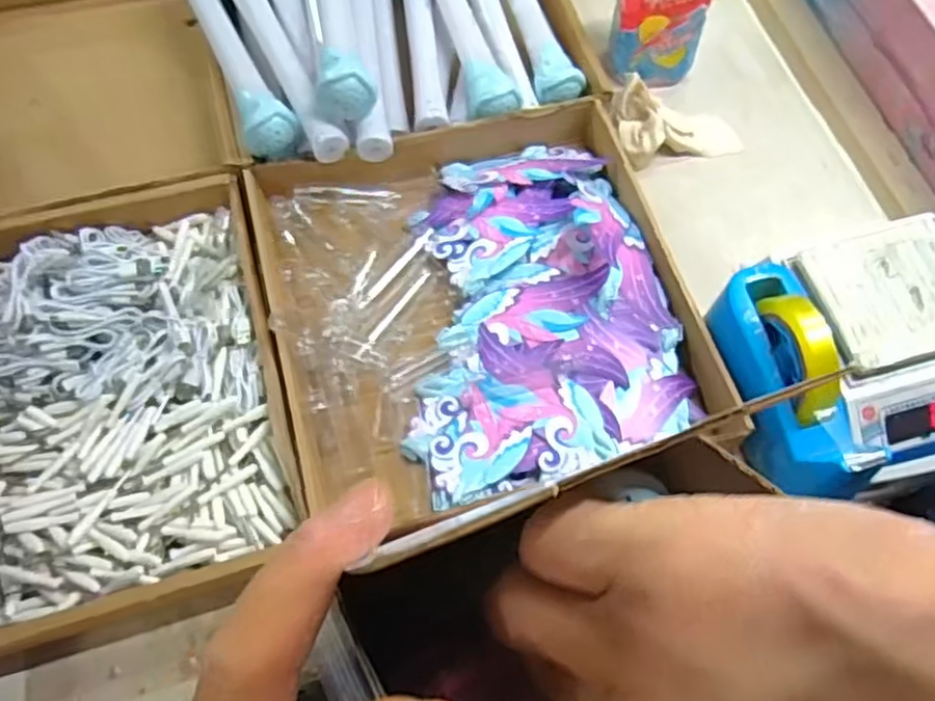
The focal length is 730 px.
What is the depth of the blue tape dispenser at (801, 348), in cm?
60.4
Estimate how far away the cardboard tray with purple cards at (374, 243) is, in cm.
68.0
